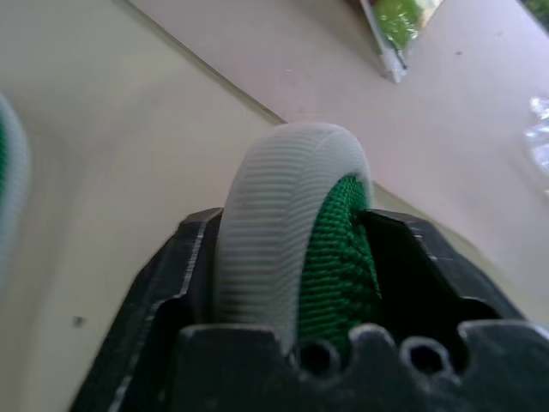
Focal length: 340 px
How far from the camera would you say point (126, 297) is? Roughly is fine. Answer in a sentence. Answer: The z-distance from the camera to point (126, 297) is 6 cm.
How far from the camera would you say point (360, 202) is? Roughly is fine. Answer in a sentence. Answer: The z-distance from the camera to point (360, 202) is 9 cm.
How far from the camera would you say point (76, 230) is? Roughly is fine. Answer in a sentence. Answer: The z-distance from the camera to point (76, 230) is 9 cm.
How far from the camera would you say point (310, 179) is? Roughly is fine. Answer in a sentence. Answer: The z-distance from the camera to point (310, 179) is 8 cm.
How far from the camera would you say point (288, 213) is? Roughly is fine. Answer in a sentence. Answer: The z-distance from the camera to point (288, 213) is 7 cm.
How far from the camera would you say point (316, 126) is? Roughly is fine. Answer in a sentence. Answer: The z-distance from the camera to point (316, 126) is 8 cm.
